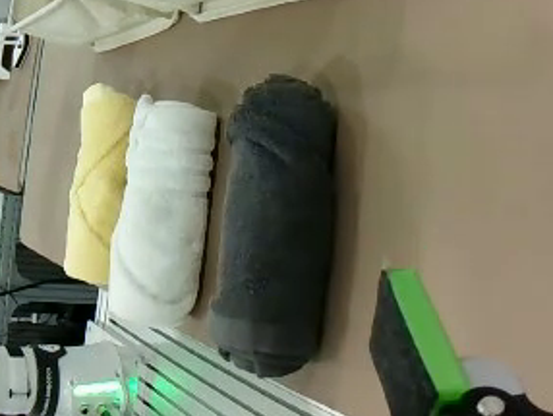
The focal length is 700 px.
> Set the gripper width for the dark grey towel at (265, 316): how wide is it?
7.8 cm
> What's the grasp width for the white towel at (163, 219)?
7.8 cm
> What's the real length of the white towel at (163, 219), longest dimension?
20.7 cm
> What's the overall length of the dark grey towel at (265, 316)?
21.5 cm
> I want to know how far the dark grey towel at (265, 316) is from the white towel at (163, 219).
18.5 cm
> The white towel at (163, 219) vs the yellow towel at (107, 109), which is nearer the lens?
the white towel
